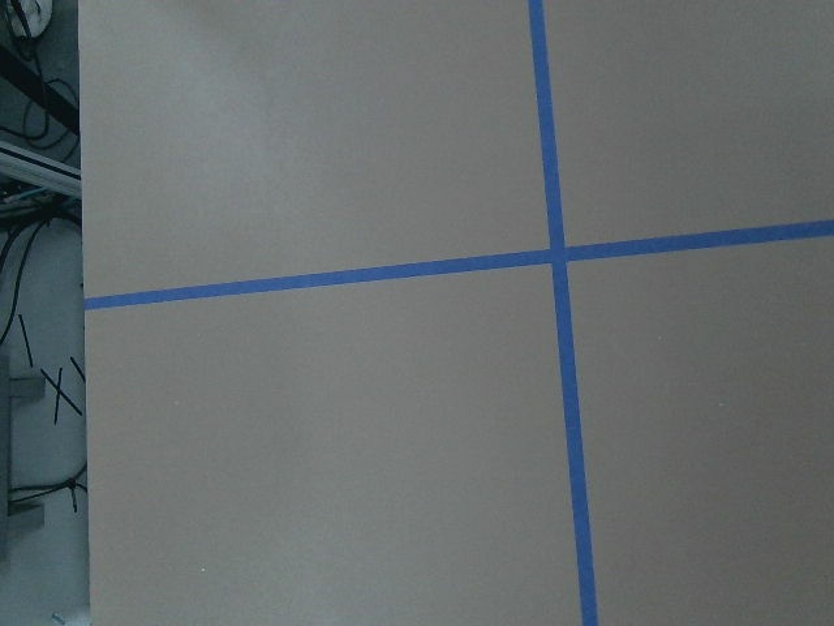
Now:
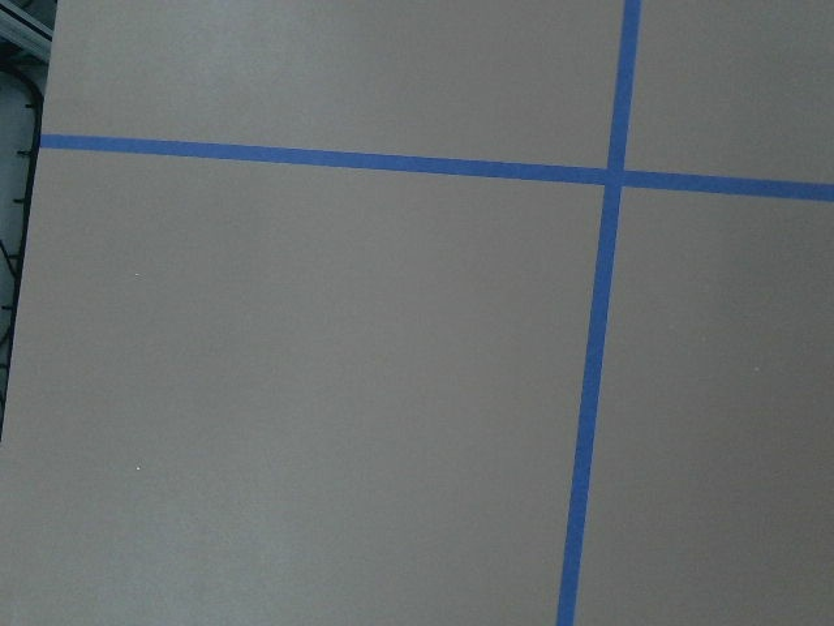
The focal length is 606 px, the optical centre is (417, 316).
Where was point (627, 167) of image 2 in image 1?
[567, 245]
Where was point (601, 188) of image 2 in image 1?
[549, 266]
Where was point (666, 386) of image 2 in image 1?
[639, 433]
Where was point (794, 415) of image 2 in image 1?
[761, 442]
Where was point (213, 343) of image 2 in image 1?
[245, 453]
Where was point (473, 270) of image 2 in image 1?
[452, 356]
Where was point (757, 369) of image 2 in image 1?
[719, 405]
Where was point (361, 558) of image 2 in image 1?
out of view
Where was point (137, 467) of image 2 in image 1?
[199, 570]
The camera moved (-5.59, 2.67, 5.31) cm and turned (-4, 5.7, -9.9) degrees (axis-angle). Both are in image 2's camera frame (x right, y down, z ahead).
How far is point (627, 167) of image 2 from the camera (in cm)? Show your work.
Match in image 1: (567, 245)
Lens distortion: small
Corrected for the turn = (567, 245) rotated by (4, -5.7, 9.9) degrees = (519, 225)
Parallax in x = 519 − 627 = -108 px
Pixels from centre = 519 − 417 = 102 px
Depth = (focal length × move right − pixels from centre × move ahead) ÷ parallax = (606 × (-5.59) − 102 × 5.31) ÷ (-108) = (-3387.54 − 541.62) ÷ (-108) = -3929.16 ÷ (-108) = 36.4 cm
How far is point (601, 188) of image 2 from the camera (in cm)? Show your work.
Match in image 1: (549, 266)
Lens distortion: small
Corrected for the turn = (549, 266) rotated by (4, -5.7, 9.9) degrees = (498, 243)
Parallax in x = 498 − 601 = -103 px
Pixels from centre = 498 − 417 = 81 px
Depth = (focal length × move right − pixels from centre × move ahead) ÷ parallax = (606 × (-5.59) − 81 × 5.31) ÷ (-103) = (-3387.54 − 430.11) ÷ (-103) = -3817.65 ÷ (-103) = 37.1 cm
